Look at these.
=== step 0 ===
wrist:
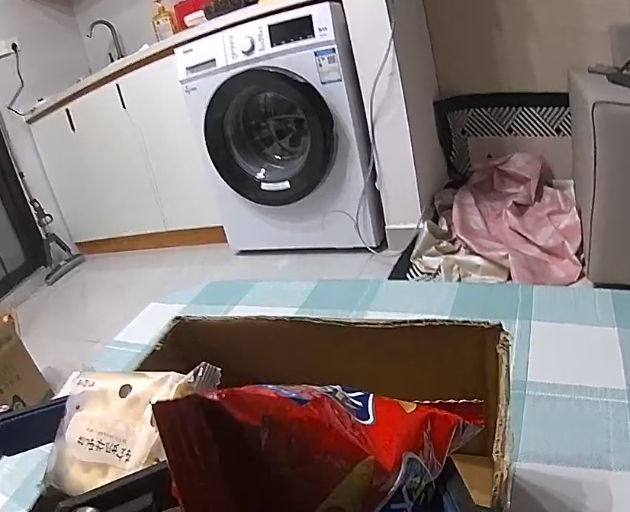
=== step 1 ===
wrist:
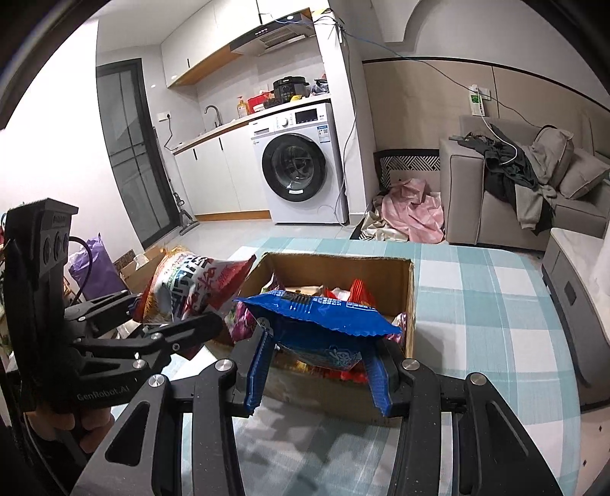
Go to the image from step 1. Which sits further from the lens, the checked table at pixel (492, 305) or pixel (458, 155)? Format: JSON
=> {"value": "pixel (458, 155)"}
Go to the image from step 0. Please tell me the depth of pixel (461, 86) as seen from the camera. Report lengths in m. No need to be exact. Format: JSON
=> {"value_m": 2.0}
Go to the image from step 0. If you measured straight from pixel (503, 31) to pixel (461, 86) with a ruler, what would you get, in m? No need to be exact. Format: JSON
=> {"value_m": 0.3}
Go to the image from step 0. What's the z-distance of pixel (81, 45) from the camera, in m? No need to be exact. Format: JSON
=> {"value_m": 2.8}
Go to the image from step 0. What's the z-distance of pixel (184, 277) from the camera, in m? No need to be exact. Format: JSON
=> {"value_m": 2.2}
